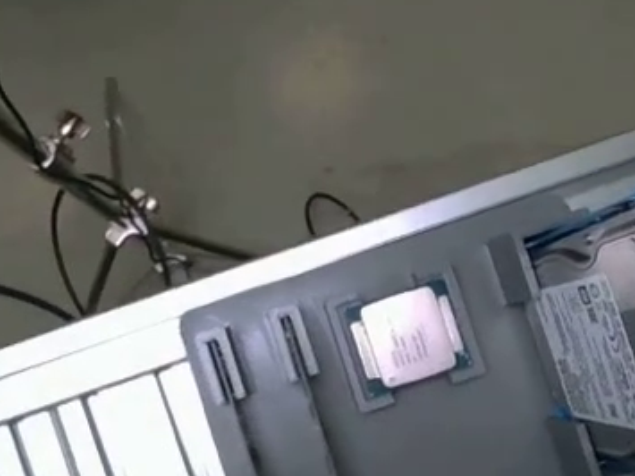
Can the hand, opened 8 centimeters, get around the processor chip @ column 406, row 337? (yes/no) Yes.
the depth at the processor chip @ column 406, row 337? Approximately 33.7 centimeters.
